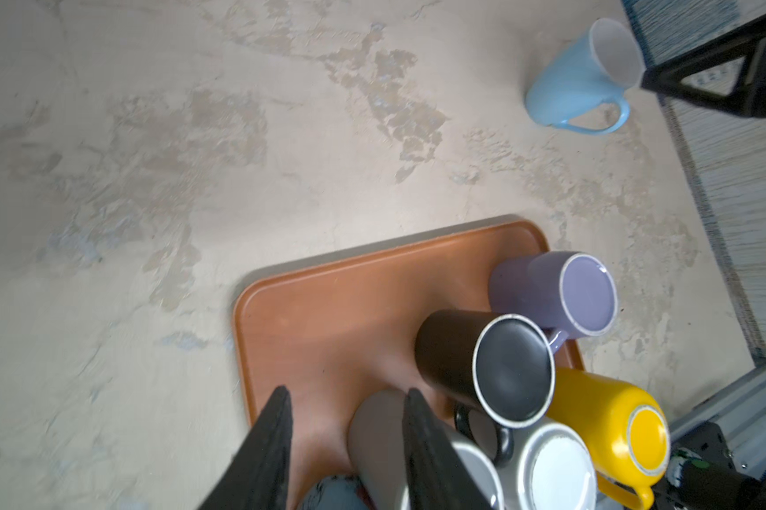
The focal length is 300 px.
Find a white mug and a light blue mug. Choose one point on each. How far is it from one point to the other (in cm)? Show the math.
White mug: pixel (375, 435), depth ≈ 24.2 cm
Light blue mug: pixel (590, 74), depth ≈ 34.0 cm
Gap in the image plane ≈ 41.4 cm
Depth gap = 34.0 - 24.2 = 9.8 cm
Straight-line distance = √(gap in the image plane² + depth gap²) = √(41.4² + 9.8²) = 42.5 cm
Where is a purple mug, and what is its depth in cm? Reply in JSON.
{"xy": [554, 287], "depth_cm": 27.7}
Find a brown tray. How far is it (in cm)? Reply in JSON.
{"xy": [328, 321], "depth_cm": 29.7}
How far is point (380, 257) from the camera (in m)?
0.321
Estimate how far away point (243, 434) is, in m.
0.263
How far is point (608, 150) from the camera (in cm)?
46.4
